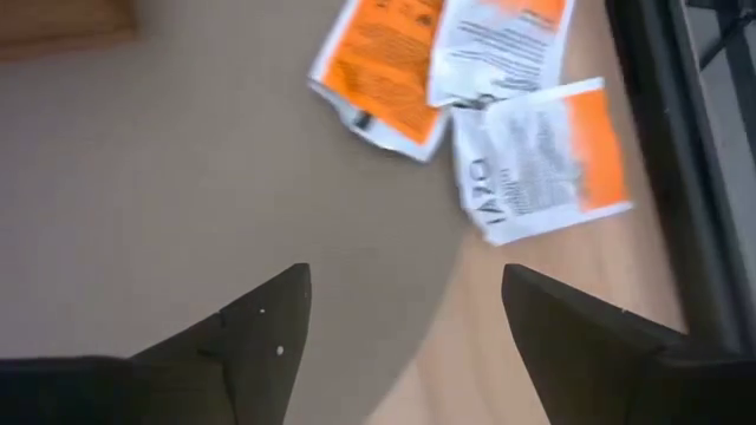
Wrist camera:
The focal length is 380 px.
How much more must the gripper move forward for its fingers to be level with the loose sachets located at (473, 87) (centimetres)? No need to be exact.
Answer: 9 centimetres
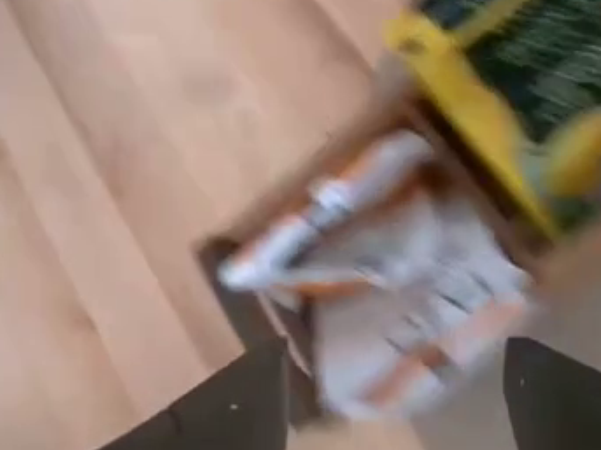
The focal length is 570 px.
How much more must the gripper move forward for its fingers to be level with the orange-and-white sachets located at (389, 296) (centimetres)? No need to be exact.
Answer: 5 centimetres
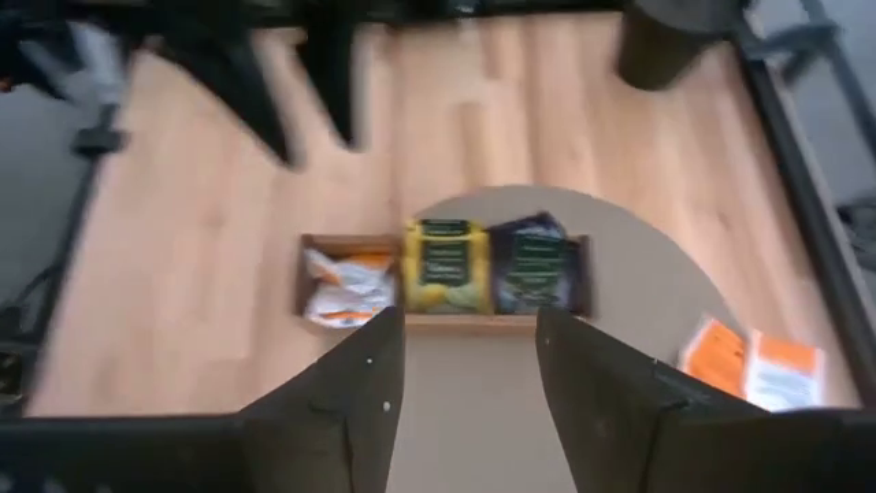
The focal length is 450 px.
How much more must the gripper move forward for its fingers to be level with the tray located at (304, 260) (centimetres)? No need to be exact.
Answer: 24 centimetres
